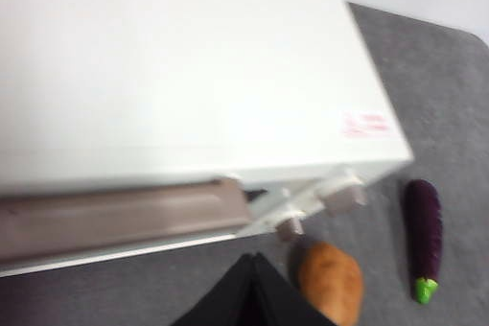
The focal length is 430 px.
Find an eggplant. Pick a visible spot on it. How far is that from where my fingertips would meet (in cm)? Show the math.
Where the fingertips would meet: pixel (255, 284), depth ≈ 12.3 cm
Eggplant: pixel (422, 203), depth ≈ 57.4 cm
Ahead = object depth − fingertip depth = 57.4 − 12.3 = 45.1 cm
Right of the fingertips ≈ 22.3 cm
Down from the fingertips ≈ 0.2 cm
Distance = √(ahead² + right² + down²) = √(45.1² + 22.3² + 0.2²) = 50.3 cm
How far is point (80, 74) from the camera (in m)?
0.211
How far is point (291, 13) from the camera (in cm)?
32.0
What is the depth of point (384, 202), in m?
0.592
